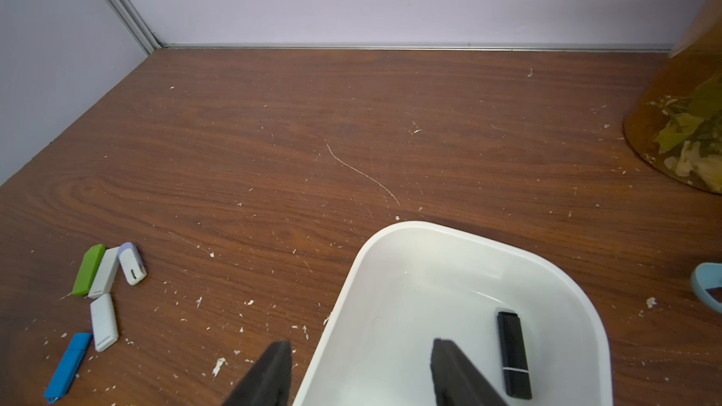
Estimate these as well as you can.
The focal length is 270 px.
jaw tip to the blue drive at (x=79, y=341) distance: 0.349 m.
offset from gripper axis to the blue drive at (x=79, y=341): 0.285 m left, 0.157 m down.
